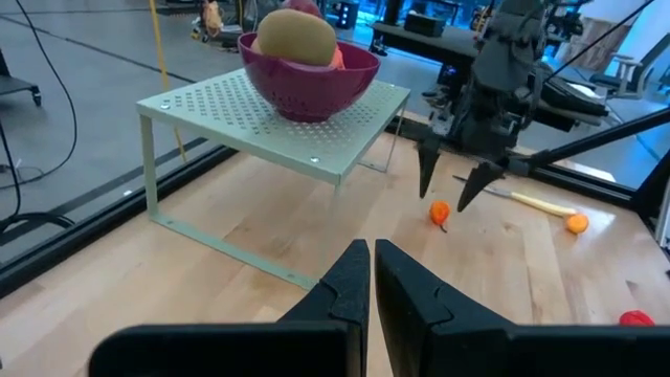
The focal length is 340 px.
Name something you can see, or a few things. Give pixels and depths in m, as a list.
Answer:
- pale green stand [239,113]: 0.364 m

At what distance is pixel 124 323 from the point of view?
0.308 m

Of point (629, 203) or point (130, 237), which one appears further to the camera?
point (629, 203)

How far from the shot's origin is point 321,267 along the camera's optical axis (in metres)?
0.408

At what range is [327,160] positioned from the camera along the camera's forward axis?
0.313 meters

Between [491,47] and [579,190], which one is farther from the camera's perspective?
[579,190]

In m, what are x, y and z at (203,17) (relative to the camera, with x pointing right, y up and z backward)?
(-1.588, 2.069, -3.982)

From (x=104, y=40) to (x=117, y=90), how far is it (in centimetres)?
137.3

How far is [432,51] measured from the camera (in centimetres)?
114.9

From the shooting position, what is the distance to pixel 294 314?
62 mm

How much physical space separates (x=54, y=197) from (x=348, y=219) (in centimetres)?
171.0

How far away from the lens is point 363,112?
43.6 centimetres

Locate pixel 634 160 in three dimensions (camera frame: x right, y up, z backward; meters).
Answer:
(2.601, 0.272, -2.930)

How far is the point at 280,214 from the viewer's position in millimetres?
476

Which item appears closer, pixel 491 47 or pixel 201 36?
pixel 491 47

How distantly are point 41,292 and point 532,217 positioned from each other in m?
0.674

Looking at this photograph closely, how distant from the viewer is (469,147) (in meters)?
0.457

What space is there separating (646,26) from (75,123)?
5.520 meters
